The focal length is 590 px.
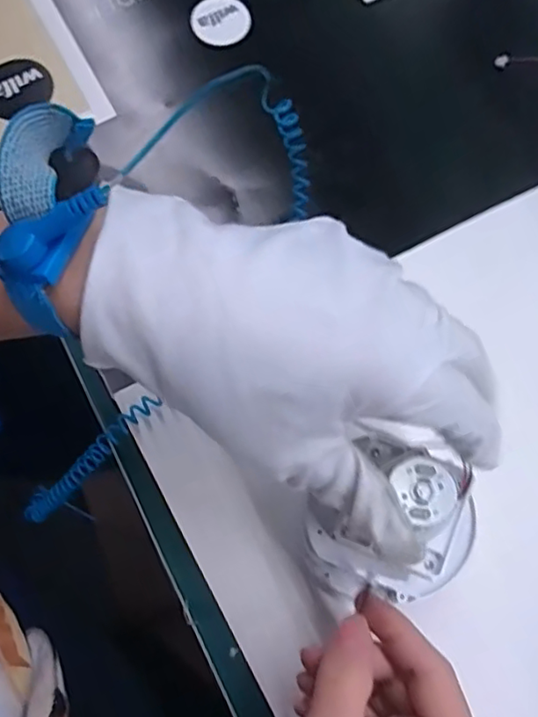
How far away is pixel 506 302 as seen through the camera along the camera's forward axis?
1.095 ft

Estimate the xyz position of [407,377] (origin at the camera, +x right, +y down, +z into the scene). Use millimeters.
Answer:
(39, 8, 178)

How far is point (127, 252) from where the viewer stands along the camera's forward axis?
18.0cm

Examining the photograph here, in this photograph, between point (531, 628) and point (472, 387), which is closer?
point (472, 387)

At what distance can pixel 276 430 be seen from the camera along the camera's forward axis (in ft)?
0.60

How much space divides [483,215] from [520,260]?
31 millimetres

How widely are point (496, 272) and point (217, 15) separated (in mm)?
225

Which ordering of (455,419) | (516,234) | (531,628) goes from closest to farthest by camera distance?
(455,419) → (531,628) → (516,234)

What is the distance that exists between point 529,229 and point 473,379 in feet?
0.58

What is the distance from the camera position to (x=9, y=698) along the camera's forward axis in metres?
0.25

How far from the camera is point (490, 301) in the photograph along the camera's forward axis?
0.33m

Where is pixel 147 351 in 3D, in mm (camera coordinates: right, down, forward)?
(-37, -1, 177)

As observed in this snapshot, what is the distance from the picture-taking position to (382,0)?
0.41 metres

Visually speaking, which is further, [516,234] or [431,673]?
[516,234]

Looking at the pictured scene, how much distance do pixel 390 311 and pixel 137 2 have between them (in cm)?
31.3

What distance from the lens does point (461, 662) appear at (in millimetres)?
275

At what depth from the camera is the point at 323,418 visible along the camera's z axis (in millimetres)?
182

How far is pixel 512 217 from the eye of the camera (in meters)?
0.35

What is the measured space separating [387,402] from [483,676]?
180 millimetres

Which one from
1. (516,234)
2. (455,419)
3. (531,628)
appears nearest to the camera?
(455,419)

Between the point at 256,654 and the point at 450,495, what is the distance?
0.12 metres

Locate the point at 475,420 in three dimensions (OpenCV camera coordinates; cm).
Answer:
(6.5, 2.2, 19.5)
